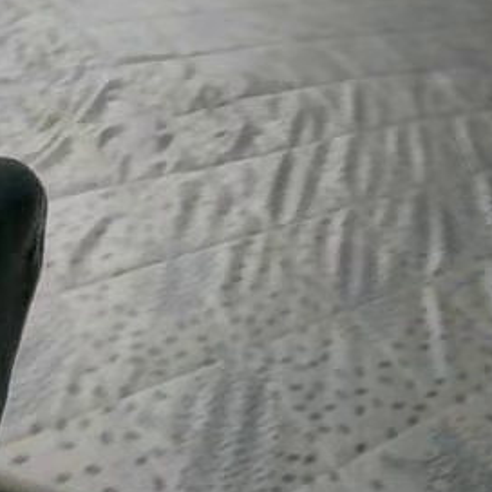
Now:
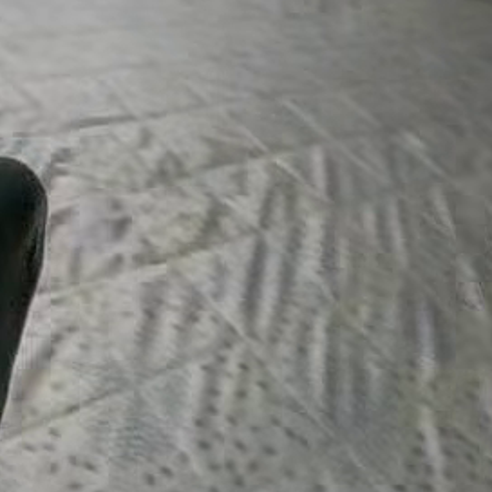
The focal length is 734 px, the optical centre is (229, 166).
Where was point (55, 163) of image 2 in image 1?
[107, 91]
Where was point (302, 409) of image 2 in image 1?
[317, 283]
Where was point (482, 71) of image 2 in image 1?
out of view
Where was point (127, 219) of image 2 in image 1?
[170, 136]
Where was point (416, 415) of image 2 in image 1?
[421, 293]
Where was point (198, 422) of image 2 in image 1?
[224, 287]
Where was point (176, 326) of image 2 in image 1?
[209, 216]
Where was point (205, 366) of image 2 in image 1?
[234, 246]
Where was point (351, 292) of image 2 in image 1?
[370, 197]
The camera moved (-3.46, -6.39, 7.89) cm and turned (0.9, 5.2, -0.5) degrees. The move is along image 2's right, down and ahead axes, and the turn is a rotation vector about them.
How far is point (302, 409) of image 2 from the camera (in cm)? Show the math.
In image 1: (317, 283)
Lens distortion: small
With the camera's turn undone = (317, 283) rotated by (-0.9, -5.2, 0.5) degrees = (249, 295)
Parallax in y = 295 - 409 = -114 px
Pixels from centre = 295 - 166 = 129 px
Depth = (focal length * move down - pixels from centre * move ahead) / parallax = (734 * (-6.39) - 129 * 7.89) / (-114) = (-4690.26 - 1017.81) / (-114) = -5708.07 / (-114) = 50.1 cm
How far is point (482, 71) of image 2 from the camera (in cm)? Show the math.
In image 1: out of view, so can't triangulate
Estimated depth: about 110.1 cm
